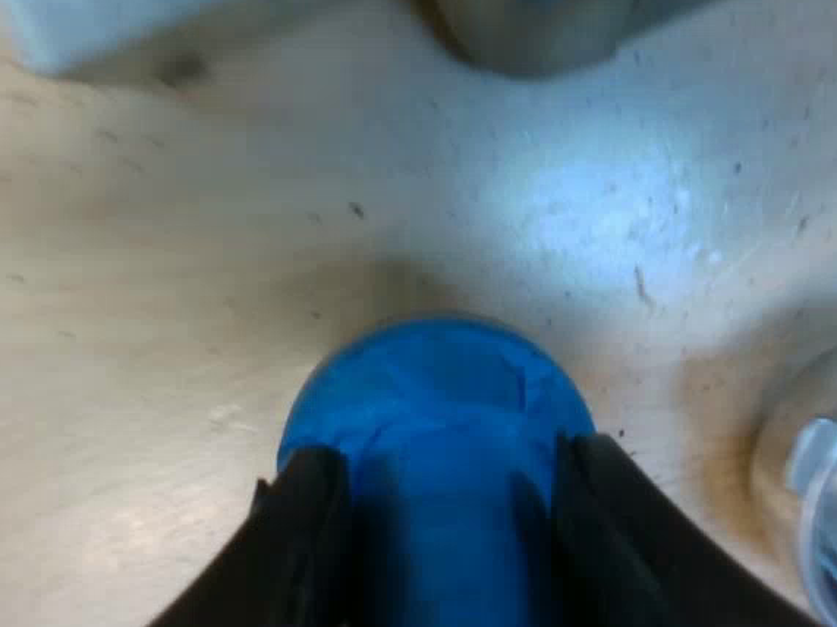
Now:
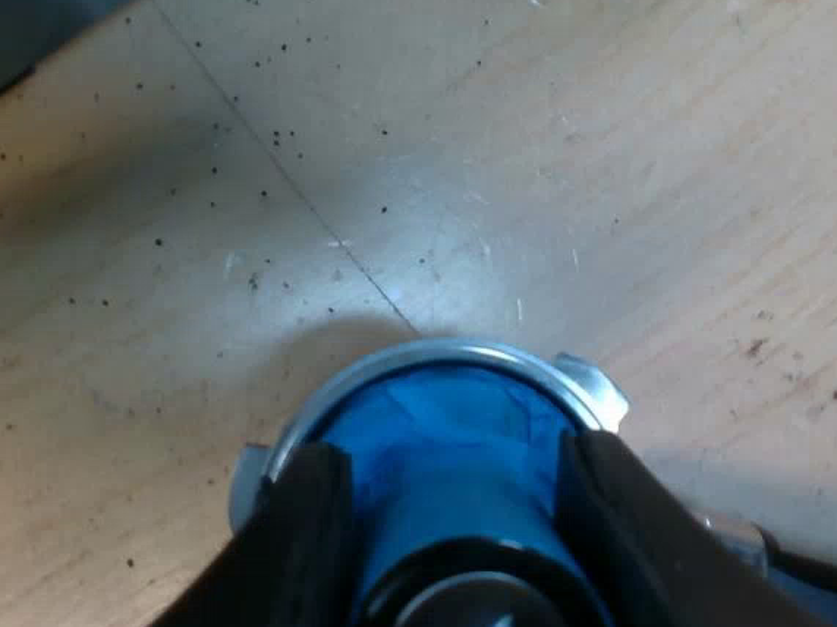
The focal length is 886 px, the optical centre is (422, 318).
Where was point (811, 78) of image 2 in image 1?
out of view
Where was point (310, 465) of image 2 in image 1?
on the gripper
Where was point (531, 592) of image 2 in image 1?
moved
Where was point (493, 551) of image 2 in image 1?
moved
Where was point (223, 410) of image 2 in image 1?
[726, 363]
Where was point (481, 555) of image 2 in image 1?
moved
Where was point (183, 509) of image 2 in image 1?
[672, 429]
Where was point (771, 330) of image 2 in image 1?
out of view
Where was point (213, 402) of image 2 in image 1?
[721, 354]
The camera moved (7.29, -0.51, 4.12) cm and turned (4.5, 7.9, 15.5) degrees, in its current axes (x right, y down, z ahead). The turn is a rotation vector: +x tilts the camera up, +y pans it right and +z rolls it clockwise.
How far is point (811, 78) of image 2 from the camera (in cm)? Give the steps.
Same point in image 1: out of view, so can't triangulate
Depth by eye ≈ 16.8 cm
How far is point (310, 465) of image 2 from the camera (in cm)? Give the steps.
Same point in image 1: it moves with the camera, so can't triangulate
Depth by eye ≈ 10.8 cm
